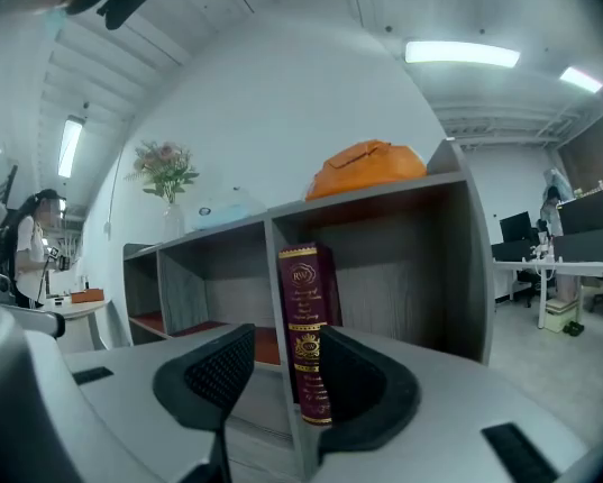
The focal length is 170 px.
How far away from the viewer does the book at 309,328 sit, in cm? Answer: 17 centimetres
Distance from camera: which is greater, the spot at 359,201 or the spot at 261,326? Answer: the spot at 261,326
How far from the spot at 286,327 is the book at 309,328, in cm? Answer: 5 centimetres
